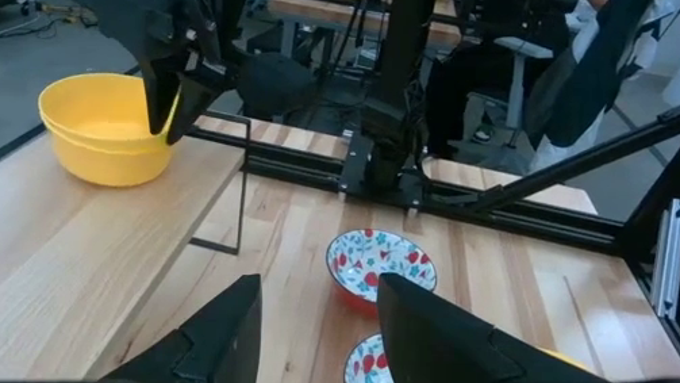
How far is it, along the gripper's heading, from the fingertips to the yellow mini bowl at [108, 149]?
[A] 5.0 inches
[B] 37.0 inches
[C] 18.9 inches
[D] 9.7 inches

[D] 9.7 inches

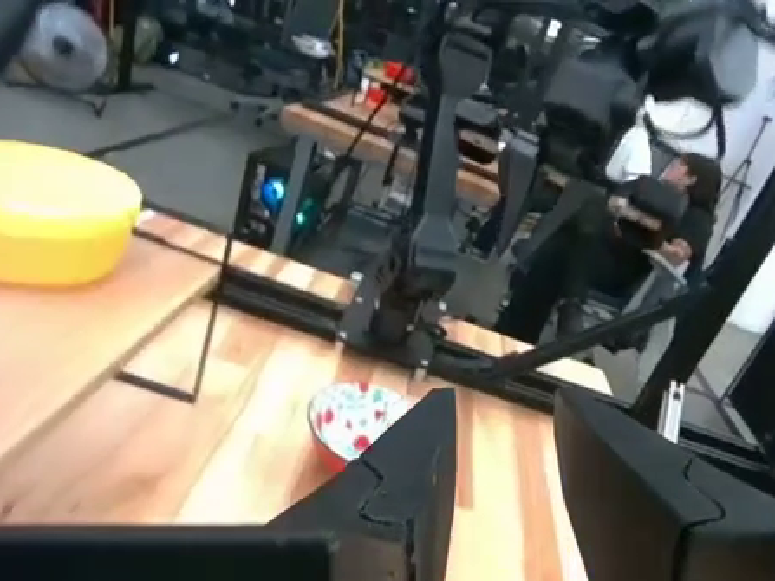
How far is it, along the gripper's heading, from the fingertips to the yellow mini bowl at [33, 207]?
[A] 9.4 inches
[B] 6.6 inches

[A] 9.4 inches

